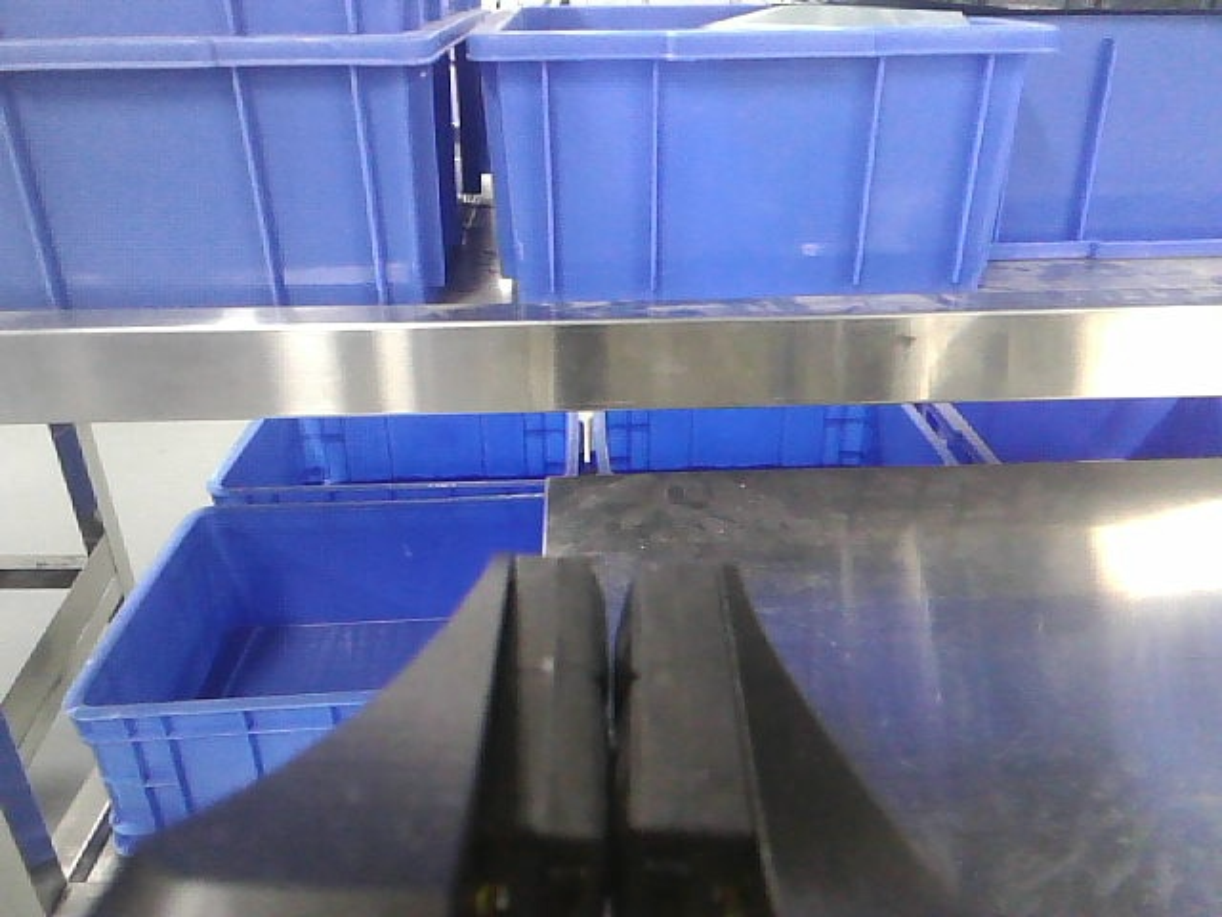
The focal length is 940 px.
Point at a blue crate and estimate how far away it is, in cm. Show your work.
Location: (808, 161)
Edge pixels: (491, 153), (1007, 153)
Apparent span = 1007 - 491 = 516 px
Actual span ~ 32.3 cm
Depth = focal length * actual span / apparent span = 940 * 32.3 / 516 = 58.8 cm
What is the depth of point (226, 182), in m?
0.571
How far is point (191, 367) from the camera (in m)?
0.566
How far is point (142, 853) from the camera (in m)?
0.060
